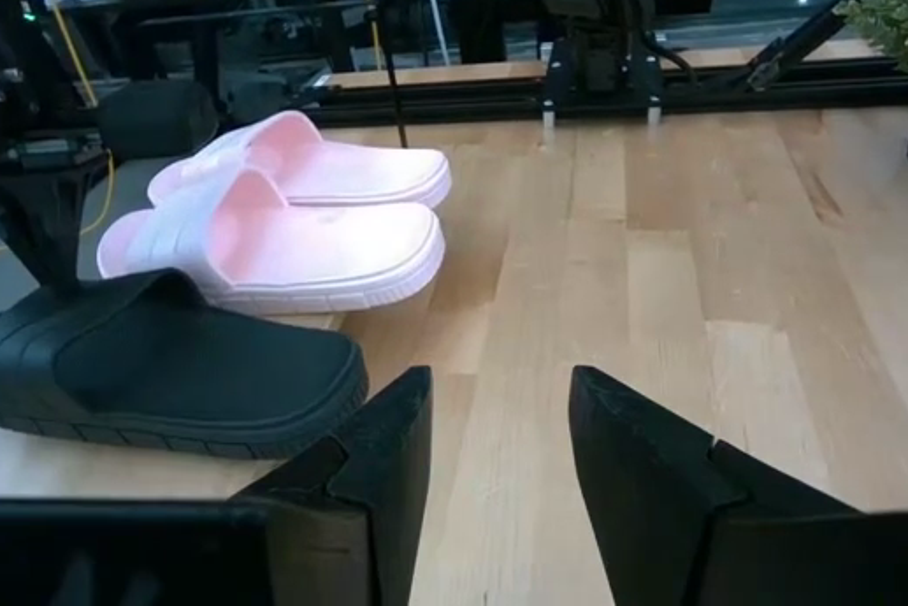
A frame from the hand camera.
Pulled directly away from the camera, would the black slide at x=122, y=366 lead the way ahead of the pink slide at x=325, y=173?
No.
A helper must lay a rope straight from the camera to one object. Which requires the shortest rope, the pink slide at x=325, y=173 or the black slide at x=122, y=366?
The black slide.
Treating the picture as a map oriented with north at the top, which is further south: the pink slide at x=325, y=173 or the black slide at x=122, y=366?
The black slide.
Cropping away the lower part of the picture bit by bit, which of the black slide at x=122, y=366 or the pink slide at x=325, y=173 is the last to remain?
The pink slide.
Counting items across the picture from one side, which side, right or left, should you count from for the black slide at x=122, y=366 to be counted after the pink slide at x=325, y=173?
Right.
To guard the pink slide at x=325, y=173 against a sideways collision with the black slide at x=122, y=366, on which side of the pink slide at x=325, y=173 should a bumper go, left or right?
Left.
